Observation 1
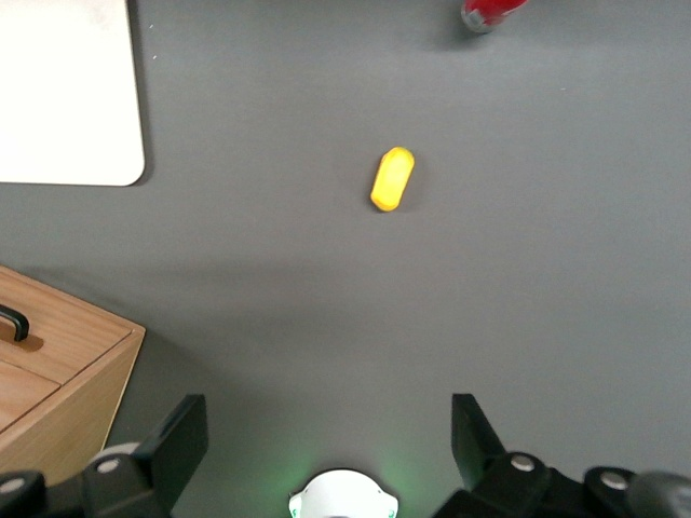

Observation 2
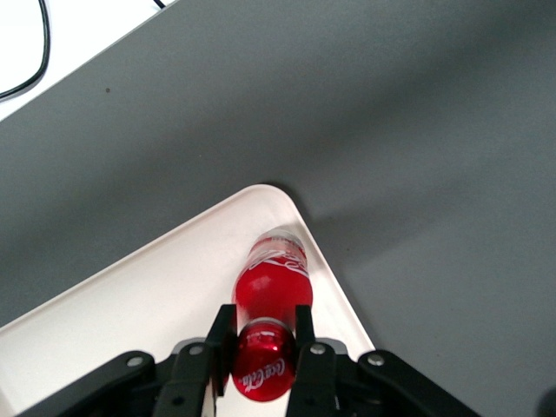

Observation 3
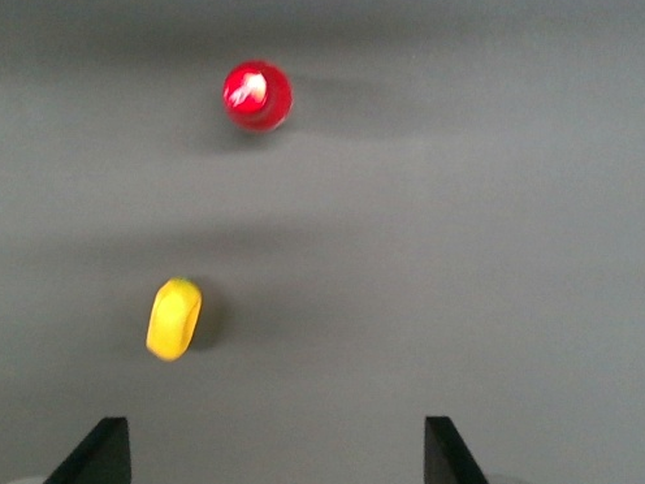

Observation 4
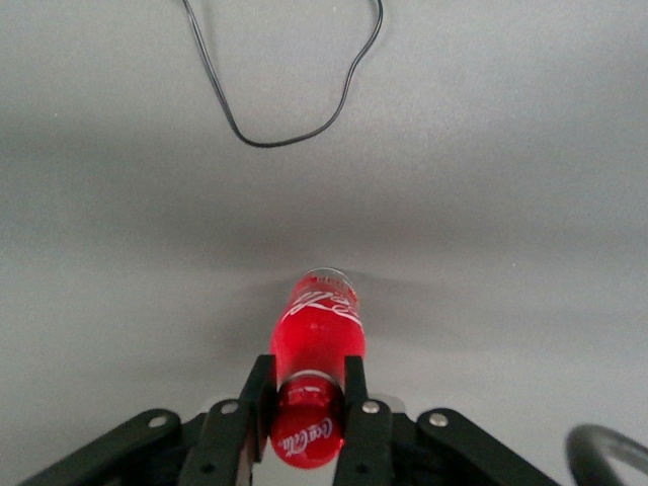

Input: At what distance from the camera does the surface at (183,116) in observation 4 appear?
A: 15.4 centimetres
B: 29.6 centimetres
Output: B: 29.6 centimetres
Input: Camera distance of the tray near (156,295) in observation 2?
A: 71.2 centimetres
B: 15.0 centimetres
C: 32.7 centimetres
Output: C: 32.7 centimetres
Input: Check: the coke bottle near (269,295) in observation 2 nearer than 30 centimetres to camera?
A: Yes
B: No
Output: A: Yes
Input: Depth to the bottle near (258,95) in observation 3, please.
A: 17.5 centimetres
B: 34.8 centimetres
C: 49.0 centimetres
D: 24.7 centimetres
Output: B: 34.8 centimetres
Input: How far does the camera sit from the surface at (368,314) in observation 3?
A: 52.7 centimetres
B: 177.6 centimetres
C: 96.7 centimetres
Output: A: 52.7 centimetres
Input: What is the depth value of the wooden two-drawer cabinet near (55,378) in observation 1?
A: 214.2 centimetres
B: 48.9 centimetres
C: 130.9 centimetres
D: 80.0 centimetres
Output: B: 48.9 centimetres
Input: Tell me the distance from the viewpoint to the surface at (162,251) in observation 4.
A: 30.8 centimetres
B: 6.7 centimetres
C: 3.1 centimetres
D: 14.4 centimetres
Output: A: 30.8 centimetres
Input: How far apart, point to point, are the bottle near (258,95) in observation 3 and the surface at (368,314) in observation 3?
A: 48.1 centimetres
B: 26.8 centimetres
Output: B: 26.8 centimetres
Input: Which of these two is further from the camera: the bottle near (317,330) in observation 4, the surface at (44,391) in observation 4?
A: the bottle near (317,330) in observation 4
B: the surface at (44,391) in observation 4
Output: B: the surface at (44,391) in observation 4
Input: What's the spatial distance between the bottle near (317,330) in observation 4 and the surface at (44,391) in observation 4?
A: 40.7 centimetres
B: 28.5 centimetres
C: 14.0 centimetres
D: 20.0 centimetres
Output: B: 28.5 centimetres
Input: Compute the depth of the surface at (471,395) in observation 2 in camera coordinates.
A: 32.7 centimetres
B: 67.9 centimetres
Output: A: 32.7 centimetres
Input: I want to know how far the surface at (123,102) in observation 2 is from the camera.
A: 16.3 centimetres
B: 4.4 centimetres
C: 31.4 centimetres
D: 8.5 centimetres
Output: C: 31.4 centimetres
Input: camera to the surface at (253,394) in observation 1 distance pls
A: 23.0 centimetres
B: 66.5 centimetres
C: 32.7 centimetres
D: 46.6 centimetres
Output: B: 66.5 centimetres
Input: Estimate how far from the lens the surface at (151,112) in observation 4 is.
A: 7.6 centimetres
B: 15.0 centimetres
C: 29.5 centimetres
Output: C: 29.5 centimetres
